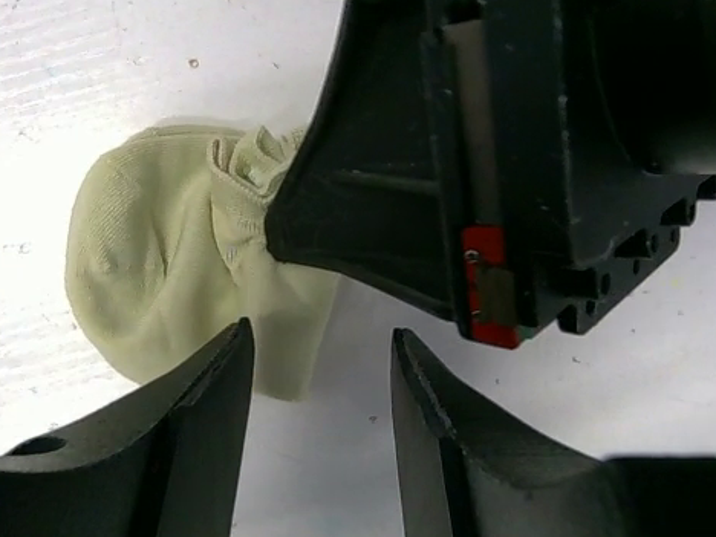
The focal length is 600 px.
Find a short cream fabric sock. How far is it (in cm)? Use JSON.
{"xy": [169, 263], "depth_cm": 17.6}
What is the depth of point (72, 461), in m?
0.07
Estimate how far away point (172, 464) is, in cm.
8.2
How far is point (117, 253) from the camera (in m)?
0.17
